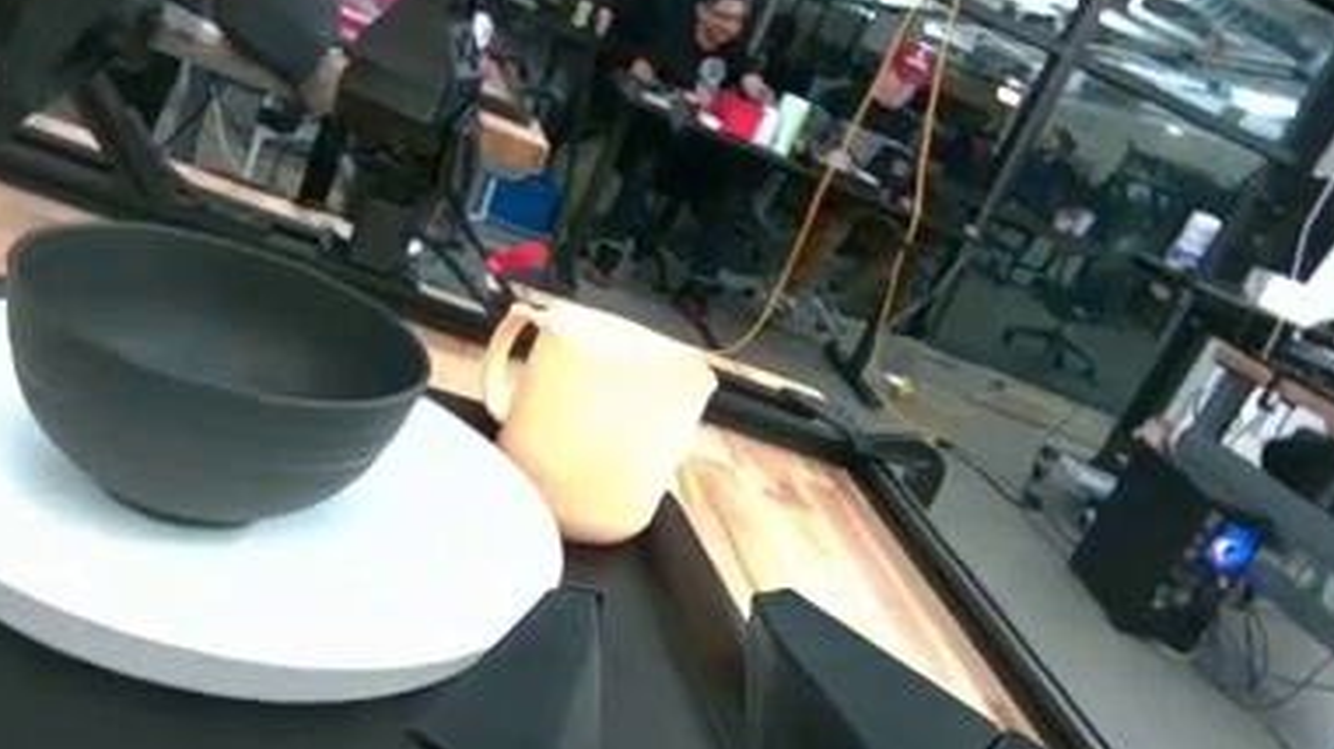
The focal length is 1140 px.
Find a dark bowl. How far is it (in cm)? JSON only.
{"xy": [148, 316], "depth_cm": 43.9}
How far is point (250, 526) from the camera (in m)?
0.420
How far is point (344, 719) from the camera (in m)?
0.353
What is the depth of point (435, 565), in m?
0.432
